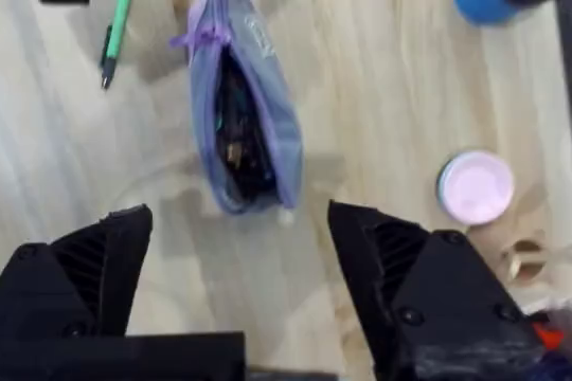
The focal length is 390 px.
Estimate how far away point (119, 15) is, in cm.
39.1
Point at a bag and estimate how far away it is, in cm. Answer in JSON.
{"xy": [244, 106], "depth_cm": 37.9}
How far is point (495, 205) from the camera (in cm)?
43.0
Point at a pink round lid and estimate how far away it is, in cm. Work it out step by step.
Position in the image: (477, 185)
Edge pixels: (438, 187), (513, 187)
Span in pixels = 513 - 438 = 75 px
Actual span ≈ 8.3 cm
Distance = focal length * actual span / span in pixels = 390 * 8.3 / 75 = 43.2 cm
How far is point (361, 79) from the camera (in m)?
0.420
